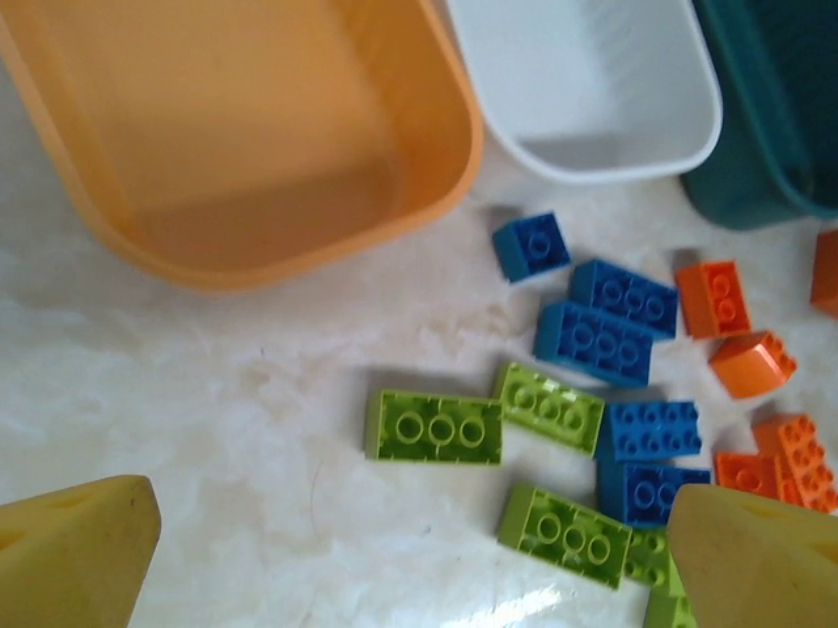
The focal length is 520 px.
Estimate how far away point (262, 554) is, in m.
0.22
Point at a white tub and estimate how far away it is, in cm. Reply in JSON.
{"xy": [597, 90], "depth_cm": 34.1}
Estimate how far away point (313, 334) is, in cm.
24.8
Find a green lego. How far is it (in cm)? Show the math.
Pixel: (545, 406)
Edge pixels: (538, 432), (559, 383)
Span in pixels = sqrt((559 - 538)^2 + (432 - 383)^2) = 53 px
Actual span ≈ 2.9 cm
Distance = focal length * actual span / span in pixels = 520 * 2.9 / 53 = 28.5 cm
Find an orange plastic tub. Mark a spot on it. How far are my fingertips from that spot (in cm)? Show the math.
Where the fingertips would meet: at (414, 506), depth ≈ 9.4 cm
Orange plastic tub: at (237, 143), depth ≈ 24.8 cm
Forward = object depth - fingertip depth = 24.8 - 9.4 = 15.4 cm
Right of the fingertips ≈ -8.4 cm
Down from the fingertips ≈ -11.9 cm
Total distance = sqrt(forward^2 + right^2 + down^2) = sqrt(15.4^2 + (-8.4)^2 + (-11.9)^2) = 21.2 cm
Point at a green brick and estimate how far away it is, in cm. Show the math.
Pixel: (545, 526)
Edge pixels: (506, 510), (625, 558)
Span in pixels = sqrt((625 - 506)^2 + (558 - 510)^2) = 128 px
Actual span ≈ 6.8 cm
Distance = focal length * actual span / span in pixels = 520 * 6.8 / 128 = 27.6 cm
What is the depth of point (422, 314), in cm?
27.0
